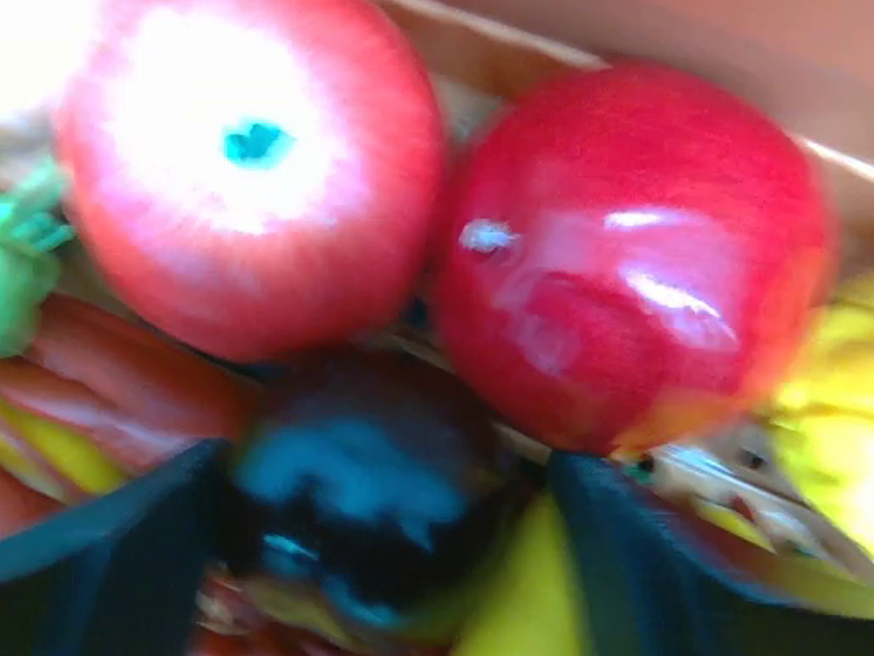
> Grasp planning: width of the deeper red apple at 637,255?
6.7 centimetres.
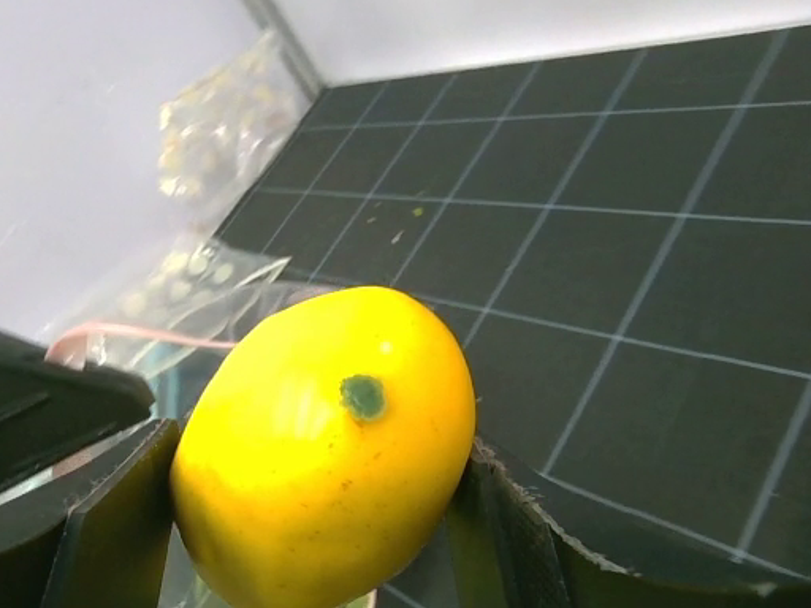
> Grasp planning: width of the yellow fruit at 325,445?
4.9 centimetres.
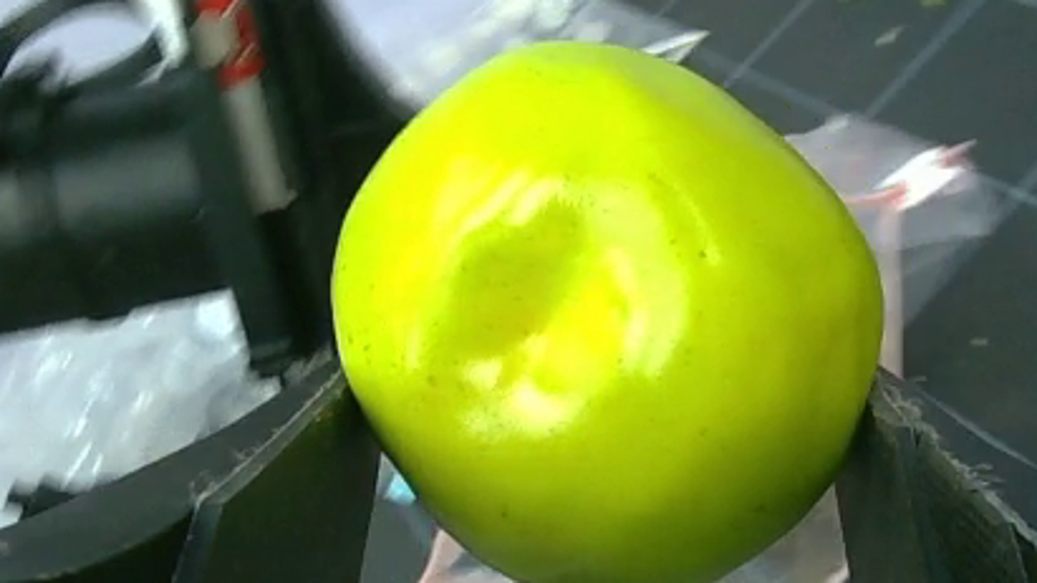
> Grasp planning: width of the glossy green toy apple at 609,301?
6.9 centimetres.
